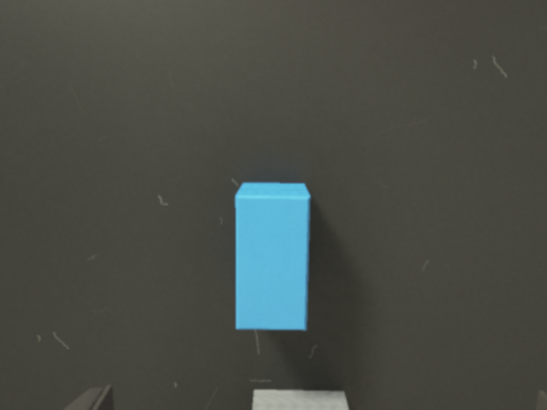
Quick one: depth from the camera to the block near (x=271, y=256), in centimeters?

Roughly 17.4 centimeters

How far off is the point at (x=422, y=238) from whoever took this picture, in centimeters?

Roughly 21.3 centimeters

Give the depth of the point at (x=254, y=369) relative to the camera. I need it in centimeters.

Roughly 22.7 centimeters

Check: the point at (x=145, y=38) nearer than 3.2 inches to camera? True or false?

False

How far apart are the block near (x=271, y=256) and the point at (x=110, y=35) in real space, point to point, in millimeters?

Roughly 125 millimeters

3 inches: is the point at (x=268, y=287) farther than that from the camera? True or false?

True

